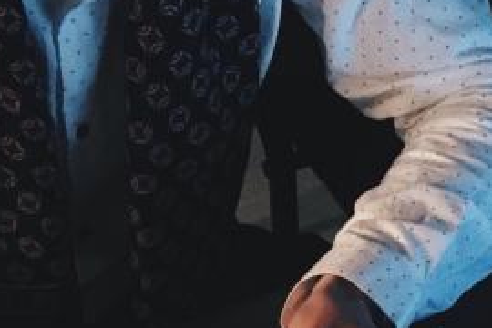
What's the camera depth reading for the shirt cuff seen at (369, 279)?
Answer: 114 centimetres.
